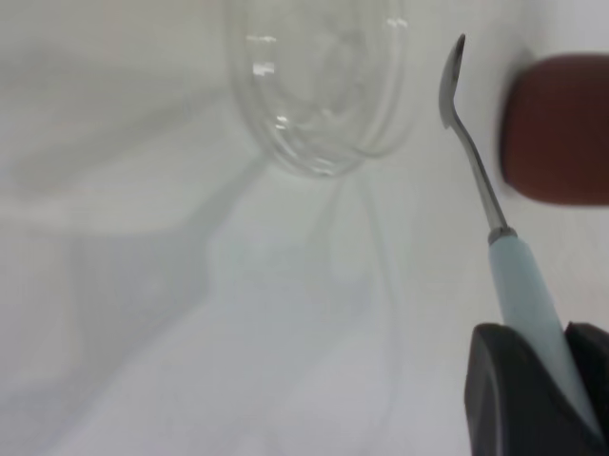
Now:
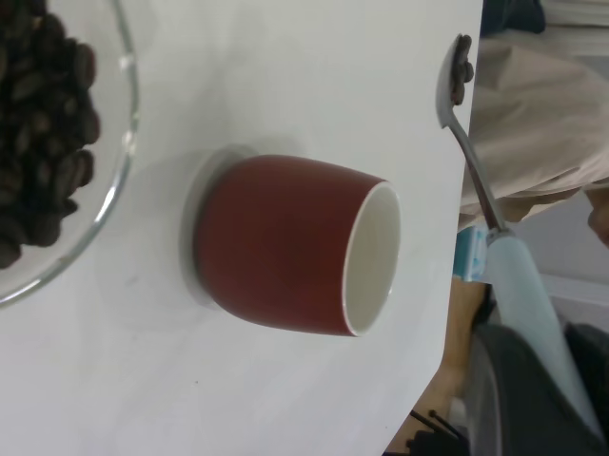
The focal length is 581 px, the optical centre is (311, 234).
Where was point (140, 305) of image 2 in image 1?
[477, 128]
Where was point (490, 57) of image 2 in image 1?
out of view
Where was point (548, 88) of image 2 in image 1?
out of view
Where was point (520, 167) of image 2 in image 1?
out of view
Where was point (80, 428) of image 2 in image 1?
[431, 202]
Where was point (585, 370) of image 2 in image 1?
on the gripper
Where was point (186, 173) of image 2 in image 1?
[518, 40]
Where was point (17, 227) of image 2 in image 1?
moved
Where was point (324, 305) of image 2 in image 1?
out of view
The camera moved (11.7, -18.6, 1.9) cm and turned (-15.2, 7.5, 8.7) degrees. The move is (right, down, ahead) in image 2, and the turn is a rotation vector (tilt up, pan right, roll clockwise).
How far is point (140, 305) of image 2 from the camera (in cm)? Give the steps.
Match in image 1: (477, 128)
Lens distortion: small
Without the rotation = (477, 128) rotated by (15.2, -7.5, -8.7) degrees = (378, -58)
Disparity in y = -58 - 305 = -363 px
Pixels from centre = -58 - 234 = -292 px
Depth = (focal length * move down - pixels from centre * move ahead) / disparity = (581 * (-18.6) - (-292) * 1.9) / (-363) = (-10806.6 - (-554.8)) / (-363) = -10251.8 / (-363) = 28.2 cm
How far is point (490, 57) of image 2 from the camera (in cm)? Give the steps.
Match in image 1: out of view, so can't triangulate
Estimated depth: about 109.4 cm
